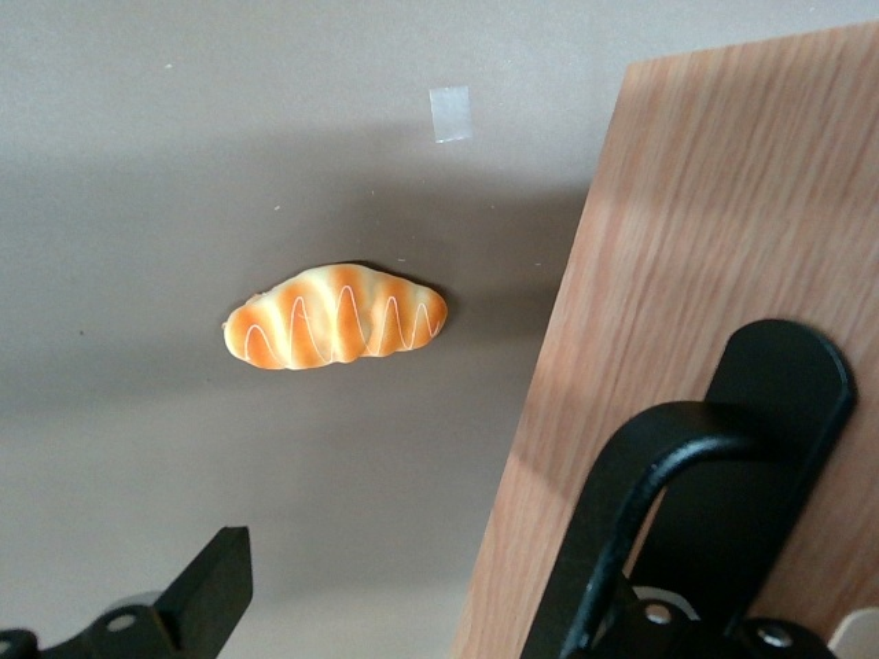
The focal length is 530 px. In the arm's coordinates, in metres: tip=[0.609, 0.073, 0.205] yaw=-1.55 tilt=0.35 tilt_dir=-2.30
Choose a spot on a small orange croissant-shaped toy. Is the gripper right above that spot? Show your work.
Small orange croissant-shaped toy: at (337, 316)
Where the gripper would land: (345, 317)
Offset right in the image ≈ -0.005 m
Offset up in the image ≈ 0.001 m
Image right, in the arm's axes = (cos(yaw), sin(yaw)) = (cos(-1.55), sin(-1.55)) = (0.021, -1.000)
Image up, in the arm's axes = (-sin(yaw), cos(yaw)) = (1.000, 0.021)
Move = offset right × image right + offset up × image up = -0.005 × (0.021, -1.000) + 0.001 × (1.000, 0.021) = (0.001, 0.005) m
Goal = tip + move = (0.609, 0.073) + (0.001, 0.005) = (0.610, 0.078) m
Distance to move = √(0.001² + 0.005²) = 0.005 m
Lined up (within 0.02 m)? 0.005 < 0.02, so yes
